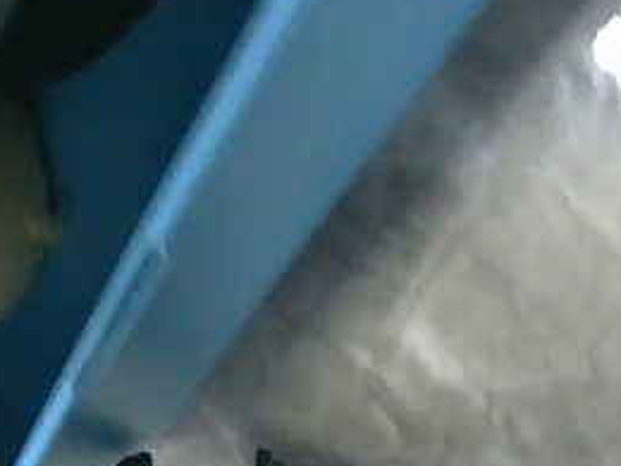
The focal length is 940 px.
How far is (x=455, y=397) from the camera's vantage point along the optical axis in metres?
0.125

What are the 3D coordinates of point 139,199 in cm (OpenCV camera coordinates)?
(-2.6, -0.5, 14.4)

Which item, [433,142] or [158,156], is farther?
[158,156]

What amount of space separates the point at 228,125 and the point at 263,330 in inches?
2.67

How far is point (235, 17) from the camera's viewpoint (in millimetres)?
126

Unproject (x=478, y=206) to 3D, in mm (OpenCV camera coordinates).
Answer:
(20, -3, 115)

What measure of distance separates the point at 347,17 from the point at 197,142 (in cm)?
1.6

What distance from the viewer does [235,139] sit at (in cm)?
8.2

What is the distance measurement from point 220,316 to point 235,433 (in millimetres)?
46

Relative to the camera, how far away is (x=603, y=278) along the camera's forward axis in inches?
4.23

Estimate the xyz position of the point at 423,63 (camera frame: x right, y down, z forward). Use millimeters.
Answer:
(11, -16, 94)

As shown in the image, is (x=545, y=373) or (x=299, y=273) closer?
(x=545, y=373)

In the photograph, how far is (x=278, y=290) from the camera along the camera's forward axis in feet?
0.456

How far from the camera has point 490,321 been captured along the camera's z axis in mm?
118

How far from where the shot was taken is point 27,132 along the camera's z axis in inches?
6.03

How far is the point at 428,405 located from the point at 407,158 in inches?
1.32

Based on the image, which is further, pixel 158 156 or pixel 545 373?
pixel 158 156

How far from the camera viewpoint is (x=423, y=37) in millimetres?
90

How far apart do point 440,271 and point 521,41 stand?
30 mm

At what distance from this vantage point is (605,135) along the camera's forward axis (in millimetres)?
103
